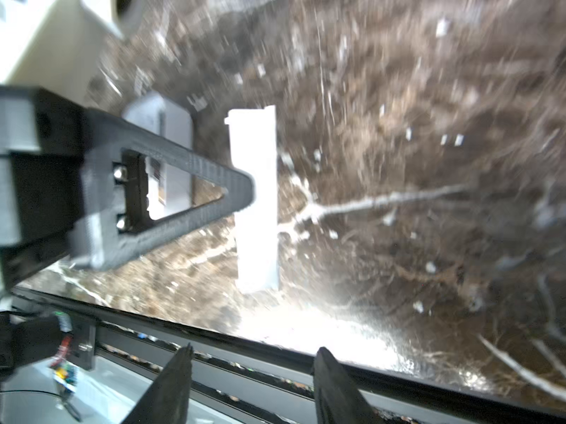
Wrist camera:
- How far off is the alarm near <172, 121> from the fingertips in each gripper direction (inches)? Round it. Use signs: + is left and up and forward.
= (+4, +2, +9)
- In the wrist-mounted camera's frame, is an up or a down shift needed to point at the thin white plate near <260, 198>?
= up
